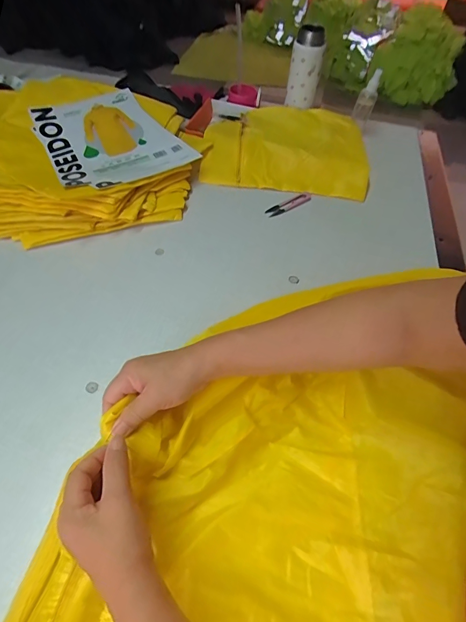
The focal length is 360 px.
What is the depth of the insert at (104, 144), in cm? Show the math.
Opposite edges: (58, 181), (200, 153)
True size ~ 27.8 cm
Size in pixels = sqrt((200 - 58)**2 + (181 - 153)**2) = 145 px
Distance from the camera = focal length * true size / size in pixels = 360 * 27.8 / 145 = 69.0 cm
